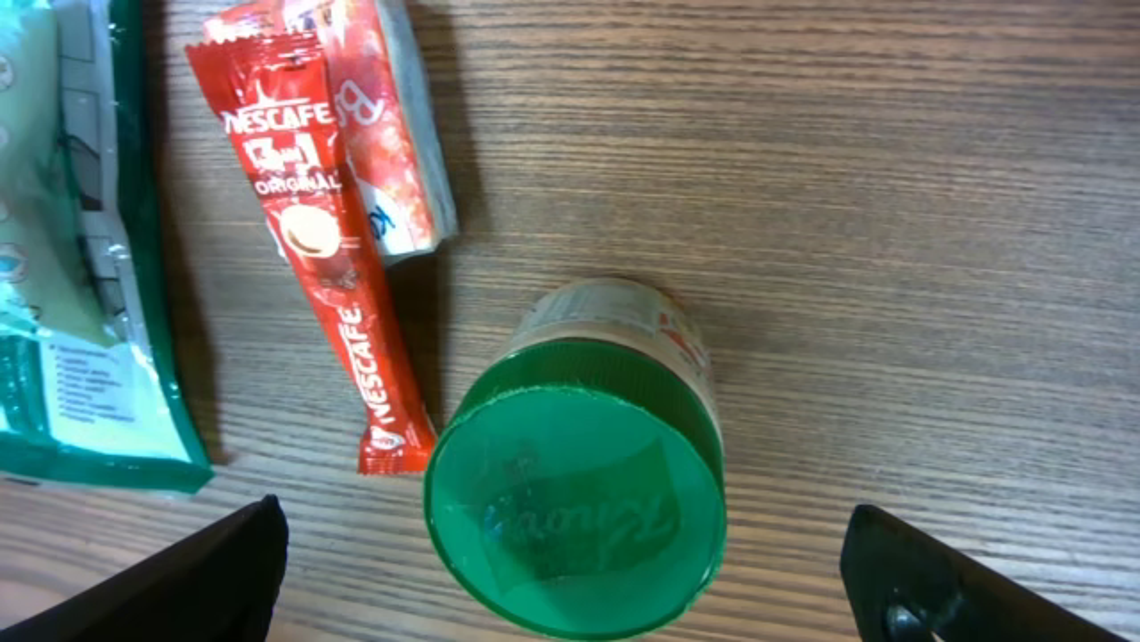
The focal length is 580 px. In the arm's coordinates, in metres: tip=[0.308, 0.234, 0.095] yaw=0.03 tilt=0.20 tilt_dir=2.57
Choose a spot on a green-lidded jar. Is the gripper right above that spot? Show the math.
Green-lidded jar: pixel (576, 510)
Going straight down, the gripper lands at: (582, 459)
Offset right in the image ≈ 0.000 m
Offset up in the image ≈ -0.013 m
Image right, in the arm's axes = (cos(yaw), sin(yaw)) = (cos(0.03), sin(0.03)) = (1.000, 0.030)
Image up, in the arm's axes = (-sin(yaw), cos(yaw)) = (-0.030, 1.000)
Move = offset right × image right + offset up × image up = 0.000 × (1.000, 0.030) + (-0.013) × (-0.030, 1.000) = (0.000, -0.013) m
New position = tip + move = (0.308, 0.234) + (0.000, -0.013) = (0.308, 0.221) m
Distance to move = √(0.000² + (-0.013)²) = 0.013 m
Lined up (within 0.02 m)? 0.013 < 0.02, so yes
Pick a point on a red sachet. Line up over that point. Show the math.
Red sachet: pixel (262, 77)
Going straight down, the gripper lands at: (582, 459)
Offset right in the image ≈ -0.088 m
Offset up in the image ≈ 0.076 m
Image right, in the arm's axes = (cos(yaw), sin(yaw)) = (cos(0.03), sin(0.03)) = (1.000, 0.030)
Image up, in the arm's axes = (-sin(yaw), cos(yaw)) = (-0.030, 1.000)
Move = offset right × image right + offset up × image up = -0.088 × (1.000, 0.030) + 0.076 × (-0.030, 1.000) = (-0.090, 0.073) m
New position = tip + move = (0.308, 0.234) + (-0.090, 0.073) = (0.218, 0.307) m
Distance to move = √((-0.090)² + 0.073²) = 0.116 m
Lined up to begin with (within 0.02 m)? 0.116 ≥ 0.02, so no
